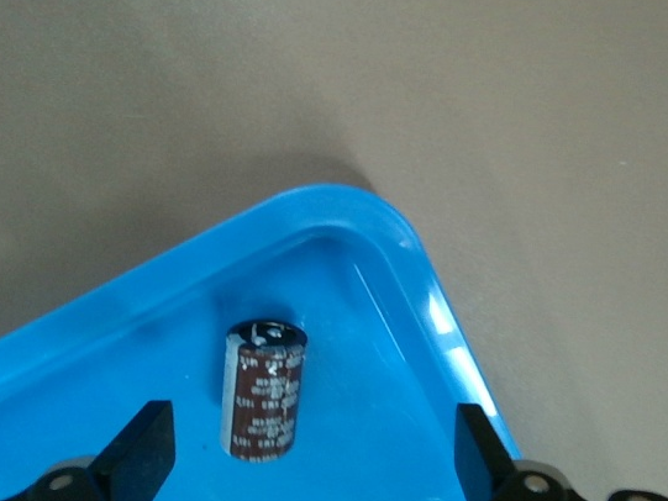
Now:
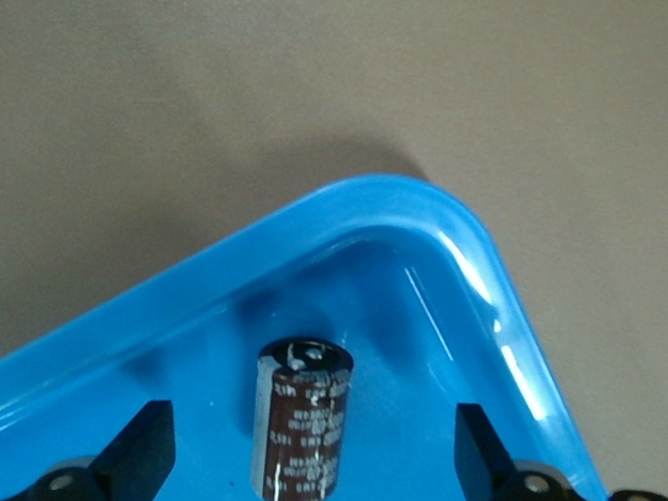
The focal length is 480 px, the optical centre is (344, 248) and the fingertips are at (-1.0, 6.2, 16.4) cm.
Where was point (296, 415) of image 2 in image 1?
[258, 382]
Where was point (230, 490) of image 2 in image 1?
[203, 453]
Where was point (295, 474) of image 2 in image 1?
[257, 432]
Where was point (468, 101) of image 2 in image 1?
[406, 121]
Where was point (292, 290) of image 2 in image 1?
[256, 278]
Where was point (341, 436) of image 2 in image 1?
[297, 400]
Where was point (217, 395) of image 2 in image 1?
[192, 367]
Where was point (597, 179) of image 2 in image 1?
[514, 187]
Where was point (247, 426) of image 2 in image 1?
[217, 392]
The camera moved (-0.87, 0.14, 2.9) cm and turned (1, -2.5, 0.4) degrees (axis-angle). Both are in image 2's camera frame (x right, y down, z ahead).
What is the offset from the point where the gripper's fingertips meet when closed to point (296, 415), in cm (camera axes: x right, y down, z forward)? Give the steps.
In image 1: (258, 382)
Lens distortion: small
Without the rotation = (258, 382) rotated by (-1, 2.5, -0.4) degrees = (280, 391)
Shift in y = 391 - 415 = -24 px
Pixels from centre = 391 - 248 = 143 px
Depth = (focal length * move down - pixels from centre * move ahead) / shift = (480 * 0.14 - 143 * 2.9) / (-24) = (67.2 - 414.7) / (-24) = -347.5 / (-24) = 14.5 cm
Right of the camera = (x - centre x) * depth / focal length = (296 - 344) * 14.5 / 480 = -1.4 cm
Down from the camera = (y - centre y) * depth / focal length = (415 - 248) * 14.5 / 480 = 5.0 cm
Offset = (right, down, depth) - fingertips = (-1.4, 5.0, 14.5) - (-1.0, 6.2, 16.4) = (-0.4, -1.2, -1.9) cm
If I closed now, would that point be between the fingertips? maybe
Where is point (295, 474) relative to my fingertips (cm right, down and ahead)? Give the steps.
In image 1: (257, 432)
Lens distortion: small
Without the rotation = (257, 432) rotated by (-1, 2.5, -0.4) degrees = (279, 441)
Shift in y = 441 - 474 = -33 px
Pixels from centre = 441 - 248 = 193 px
Depth = (focal length * move down - pixels from centre * move ahead) / shift = (480 * 0.14 - 193 * 2.9) / (-33) = (67.2 - 559.7) / (-33) = -492.5 / (-33) = 14.9 cm
Right of the camera = (x - centre x) * depth / focal length = (295 - 344) * 14.9 / 480 = -1.5 cm
Down from the camera = (y - centre y) * depth / focal length = (474 - 248) * 14.9 / 480 = 7.0 cm
Offset = (right, down, depth) - fingertips = (-1.5, 7.0, 14.9) - (-1.0, 6.2, 16.4) = (-0.5, 0.8, -1.5) cm
If I closed now, would that point be between the fingertips? yes
